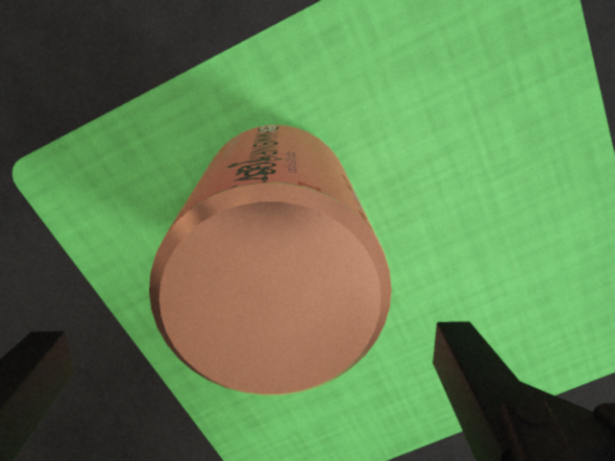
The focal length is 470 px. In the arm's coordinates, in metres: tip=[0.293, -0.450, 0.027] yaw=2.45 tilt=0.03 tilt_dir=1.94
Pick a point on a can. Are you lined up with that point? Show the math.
Can: at (271, 268)
Where the gripper would land: (262, 261)
Offset right in the image ≈ 0.003 m
Offset up in the image ≈ -0.003 m
Image right, in the arm's axes = (cos(yaw), sin(yaw)) = (cos(2.45), sin(2.45)) = (-0.770, 0.638)
Image up, in the arm's axes = (-sin(yaw), cos(yaw)) = (-0.638, -0.770)
Move = offset right × image right + offset up × image up = 0.003 × (-0.770, 0.638) + (-0.003) × (-0.638, -0.770) = (0.000, 0.004) m
New position = tip + move = (0.293, -0.450) + (0.000, 0.004) = (0.293, -0.446) m
Distance to move = √(0.000² + 0.004²) = 0.004 m
Lined up (within 0.02 m)? 0.004 < 0.02, so yes
